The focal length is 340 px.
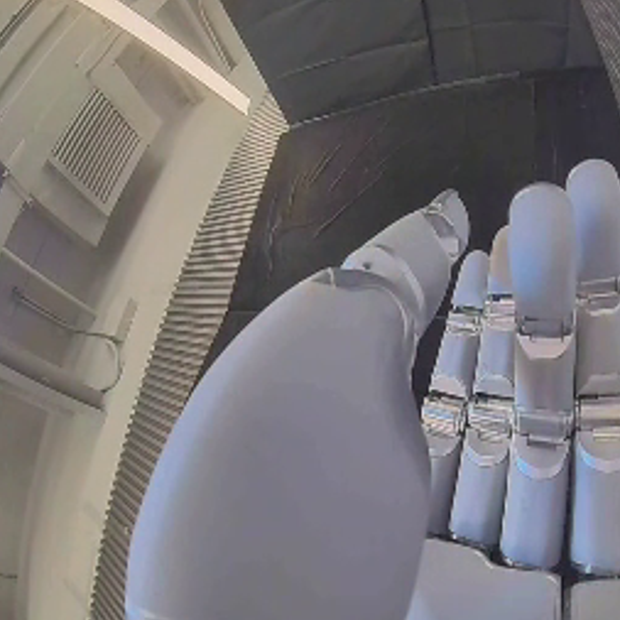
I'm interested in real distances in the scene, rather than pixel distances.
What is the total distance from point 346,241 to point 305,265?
0.505ft

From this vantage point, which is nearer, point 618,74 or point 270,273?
point 618,74

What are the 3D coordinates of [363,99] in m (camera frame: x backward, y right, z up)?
(-1.193, 0.183, 0.657)

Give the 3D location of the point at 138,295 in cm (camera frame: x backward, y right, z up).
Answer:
(-168.9, -91.6, 7.3)

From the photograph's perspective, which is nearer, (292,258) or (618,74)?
(618,74)

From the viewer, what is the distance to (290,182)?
4.207 feet

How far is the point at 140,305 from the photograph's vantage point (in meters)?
1.651

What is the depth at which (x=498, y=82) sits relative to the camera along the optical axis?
0.890 m

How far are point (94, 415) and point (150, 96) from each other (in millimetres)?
1622

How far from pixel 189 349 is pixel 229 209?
0.524 m

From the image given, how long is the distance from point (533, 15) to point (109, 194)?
7.023 feet

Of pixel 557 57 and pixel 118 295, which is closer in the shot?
pixel 557 57

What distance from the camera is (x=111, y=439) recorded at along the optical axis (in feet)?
4.619

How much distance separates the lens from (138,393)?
1415 mm

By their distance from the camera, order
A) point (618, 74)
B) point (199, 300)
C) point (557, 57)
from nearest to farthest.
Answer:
point (618, 74) → point (557, 57) → point (199, 300)

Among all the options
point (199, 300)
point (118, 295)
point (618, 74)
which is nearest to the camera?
point (618, 74)

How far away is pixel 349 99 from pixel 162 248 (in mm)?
1126

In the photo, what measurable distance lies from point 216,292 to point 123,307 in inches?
30.42

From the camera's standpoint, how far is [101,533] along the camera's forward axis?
49.18 inches

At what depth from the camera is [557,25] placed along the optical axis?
667 mm

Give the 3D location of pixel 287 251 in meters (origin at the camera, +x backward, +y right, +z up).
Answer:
(-1.145, -0.077, 0.161)

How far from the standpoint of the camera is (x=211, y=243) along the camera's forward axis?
1.462 m

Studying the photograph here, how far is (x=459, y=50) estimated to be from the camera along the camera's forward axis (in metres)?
0.884
